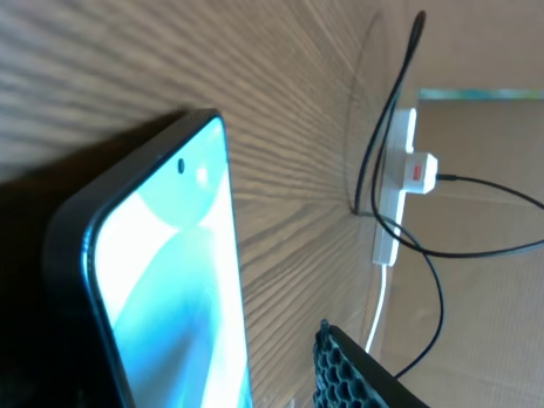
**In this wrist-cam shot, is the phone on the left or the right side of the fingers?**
left

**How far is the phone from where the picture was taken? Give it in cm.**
7.2 cm

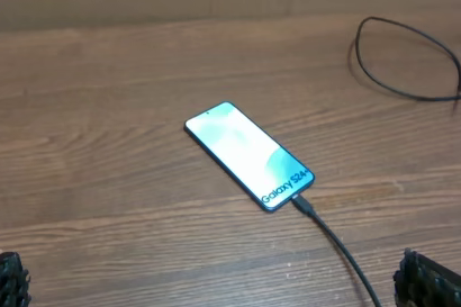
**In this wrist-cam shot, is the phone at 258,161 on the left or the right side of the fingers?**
right

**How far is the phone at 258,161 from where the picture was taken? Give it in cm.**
42.1 cm

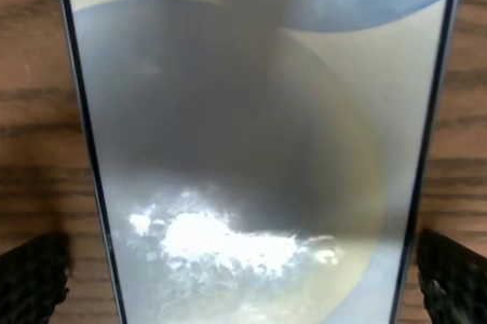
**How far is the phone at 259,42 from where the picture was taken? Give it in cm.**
7.7 cm

